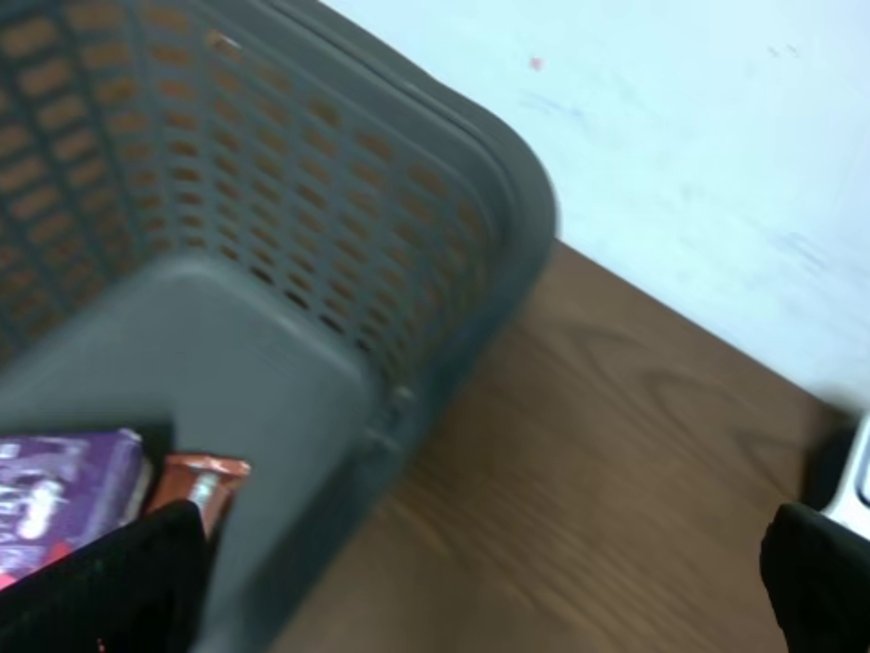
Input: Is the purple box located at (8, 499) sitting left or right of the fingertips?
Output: I'd say left.
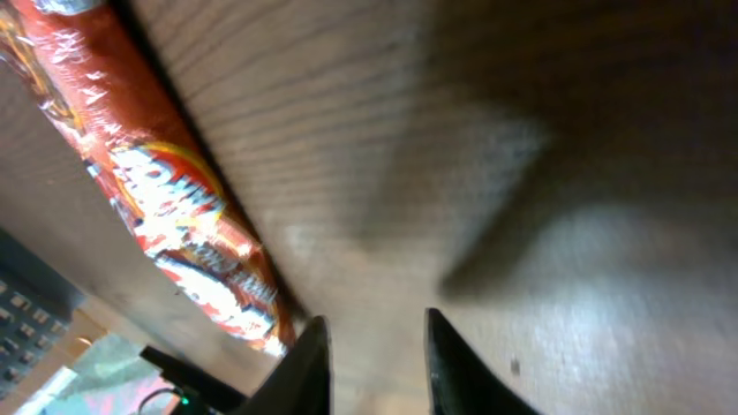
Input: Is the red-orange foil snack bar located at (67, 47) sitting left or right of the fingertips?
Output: I'd say left.
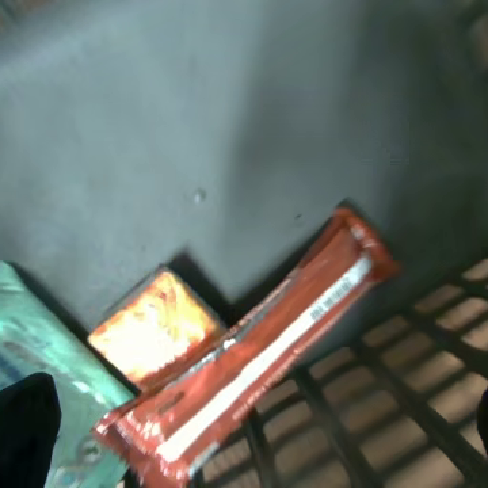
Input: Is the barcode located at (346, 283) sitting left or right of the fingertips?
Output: I'd say right.
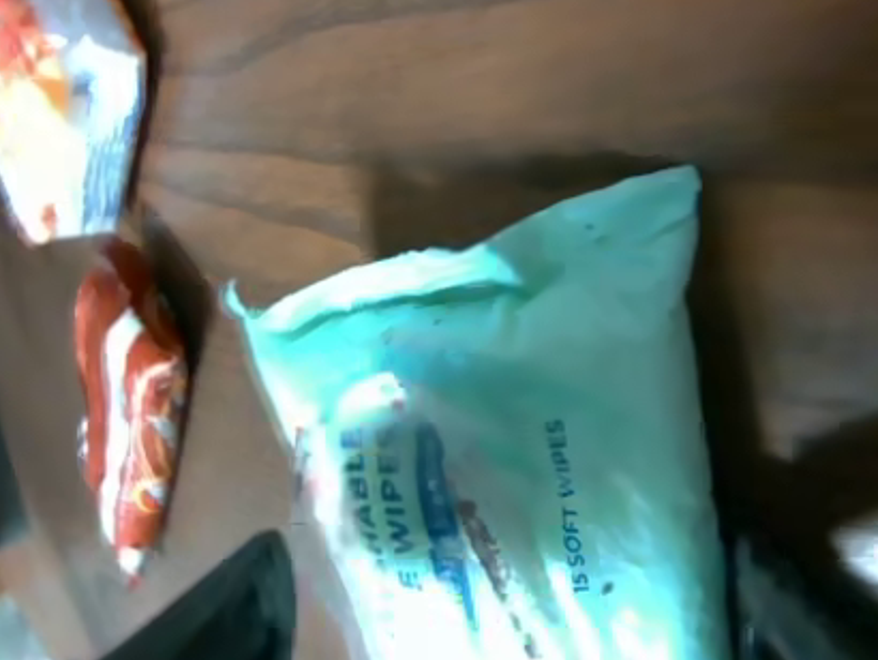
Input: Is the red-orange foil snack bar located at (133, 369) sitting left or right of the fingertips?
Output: I'd say left.
